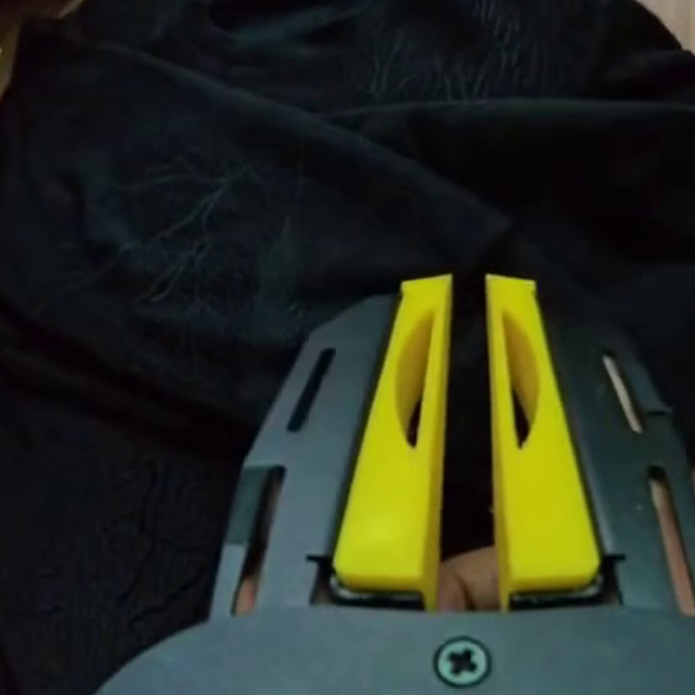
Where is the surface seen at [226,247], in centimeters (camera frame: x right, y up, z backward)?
(-5.5, 4.3, -20.8)

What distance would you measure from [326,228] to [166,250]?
0.273ft

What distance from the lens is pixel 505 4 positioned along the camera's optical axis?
0.181 metres

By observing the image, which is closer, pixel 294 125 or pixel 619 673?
pixel 619 673

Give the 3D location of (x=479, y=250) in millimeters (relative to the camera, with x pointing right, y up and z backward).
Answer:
(47, 35, -163)

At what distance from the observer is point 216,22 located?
0.802 ft

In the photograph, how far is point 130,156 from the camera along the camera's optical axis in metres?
0.240

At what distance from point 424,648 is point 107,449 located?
0.217 meters

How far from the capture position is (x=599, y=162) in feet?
0.477

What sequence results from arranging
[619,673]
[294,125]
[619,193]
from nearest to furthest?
1. [619,673]
2. [619,193]
3. [294,125]

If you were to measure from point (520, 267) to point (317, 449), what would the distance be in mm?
111

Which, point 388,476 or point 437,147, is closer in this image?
point 388,476

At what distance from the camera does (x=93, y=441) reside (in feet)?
0.741

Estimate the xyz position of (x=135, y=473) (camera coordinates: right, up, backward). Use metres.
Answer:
(-0.103, -0.060, -0.216)

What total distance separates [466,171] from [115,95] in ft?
0.751

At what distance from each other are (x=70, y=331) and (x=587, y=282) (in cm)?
24.6

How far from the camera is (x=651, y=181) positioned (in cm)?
13.8

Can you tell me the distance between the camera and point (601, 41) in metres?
0.158

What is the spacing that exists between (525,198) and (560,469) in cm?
12.8

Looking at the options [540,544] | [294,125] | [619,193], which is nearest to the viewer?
[540,544]

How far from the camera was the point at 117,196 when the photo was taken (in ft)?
0.780

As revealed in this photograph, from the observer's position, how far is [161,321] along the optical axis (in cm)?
21.2

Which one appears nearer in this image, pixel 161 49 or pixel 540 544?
pixel 540 544
